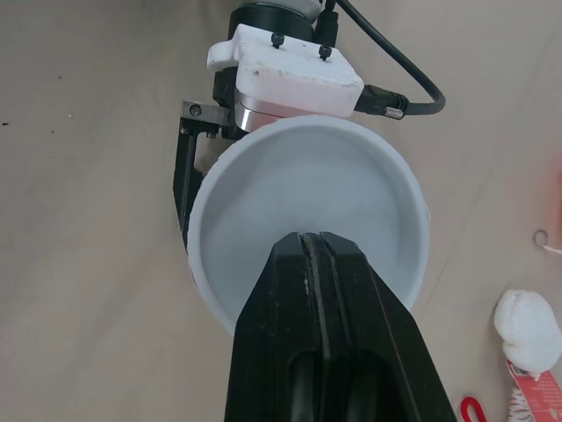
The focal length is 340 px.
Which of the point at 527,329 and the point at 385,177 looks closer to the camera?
the point at 385,177

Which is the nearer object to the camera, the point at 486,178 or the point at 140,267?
the point at 140,267

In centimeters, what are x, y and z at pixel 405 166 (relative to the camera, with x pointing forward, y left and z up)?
(9.9, -3.5, 1.3)

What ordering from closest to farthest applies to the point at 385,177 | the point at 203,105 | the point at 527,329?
the point at 385,177
the point at 203,105
the point at 527,329

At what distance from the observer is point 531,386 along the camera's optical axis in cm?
29.9

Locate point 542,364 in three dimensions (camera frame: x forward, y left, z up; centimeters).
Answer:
(29.1, -22.1, -12.9)

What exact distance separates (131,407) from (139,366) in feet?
0.087

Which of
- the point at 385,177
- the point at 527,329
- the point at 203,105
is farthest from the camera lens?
the point at 527,329

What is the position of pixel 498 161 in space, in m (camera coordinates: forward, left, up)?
(0.304, -0.192, 0.045)

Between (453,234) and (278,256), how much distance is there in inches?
10.37

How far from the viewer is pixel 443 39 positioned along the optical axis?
0.914 feet

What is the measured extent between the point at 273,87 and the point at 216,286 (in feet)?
0.227

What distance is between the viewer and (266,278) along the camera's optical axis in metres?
0.071

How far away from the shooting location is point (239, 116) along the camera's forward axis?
0.429ft

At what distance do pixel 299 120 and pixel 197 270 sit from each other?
0.156ft

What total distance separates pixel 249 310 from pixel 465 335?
0.988 ft

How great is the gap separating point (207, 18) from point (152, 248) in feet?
0.500

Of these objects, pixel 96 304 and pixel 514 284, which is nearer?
pixel 96 304

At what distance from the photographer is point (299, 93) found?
0.397ft

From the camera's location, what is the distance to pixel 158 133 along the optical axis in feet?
0.708

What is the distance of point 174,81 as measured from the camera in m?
0.217

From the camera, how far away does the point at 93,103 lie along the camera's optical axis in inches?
8.06

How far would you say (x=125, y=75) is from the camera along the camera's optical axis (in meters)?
0.209
